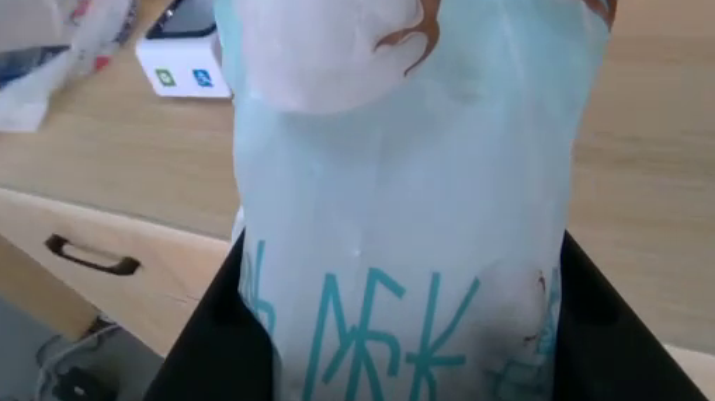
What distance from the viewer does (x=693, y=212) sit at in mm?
255

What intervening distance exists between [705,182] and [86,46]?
0.64 metres

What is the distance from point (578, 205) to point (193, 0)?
1.268ft

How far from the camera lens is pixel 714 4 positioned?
0.36 m

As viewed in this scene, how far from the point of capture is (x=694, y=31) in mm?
346

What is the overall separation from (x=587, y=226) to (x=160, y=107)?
40.2 cm

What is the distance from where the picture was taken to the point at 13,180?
17.55 inches

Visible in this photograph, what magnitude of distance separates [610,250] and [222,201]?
0.866ft

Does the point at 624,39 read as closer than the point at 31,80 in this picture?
Yes

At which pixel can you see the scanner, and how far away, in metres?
(184,52), 0.392 metres

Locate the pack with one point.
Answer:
[409, 206]

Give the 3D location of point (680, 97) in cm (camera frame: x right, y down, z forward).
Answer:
(22.2, -7.1, 30.9)

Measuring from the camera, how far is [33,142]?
483 millimetres

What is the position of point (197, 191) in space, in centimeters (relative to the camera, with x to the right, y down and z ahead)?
(-12.6, -0.7, 36.6)

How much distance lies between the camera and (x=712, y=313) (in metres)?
0.22

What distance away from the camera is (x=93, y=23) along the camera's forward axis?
1.989 ft

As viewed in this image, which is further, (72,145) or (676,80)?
(72,145)

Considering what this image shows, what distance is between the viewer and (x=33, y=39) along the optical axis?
65.3 centimetres

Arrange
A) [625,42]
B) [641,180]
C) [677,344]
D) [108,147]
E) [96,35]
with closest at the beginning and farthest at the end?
[677,344]
[641,180]
[625,42]
[108,147]
[96,35]
